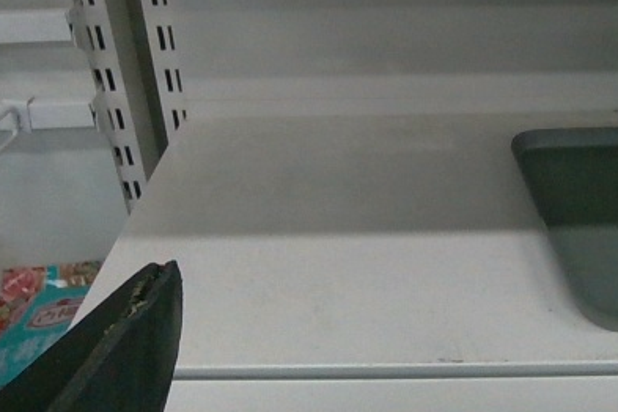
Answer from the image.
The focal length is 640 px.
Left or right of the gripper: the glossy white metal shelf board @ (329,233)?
left
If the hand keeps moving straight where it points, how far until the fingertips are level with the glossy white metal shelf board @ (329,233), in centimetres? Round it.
33 centimetres
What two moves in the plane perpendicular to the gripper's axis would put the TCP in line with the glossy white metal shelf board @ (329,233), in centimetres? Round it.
left by 4 centimetres, then down by 26 centimetres
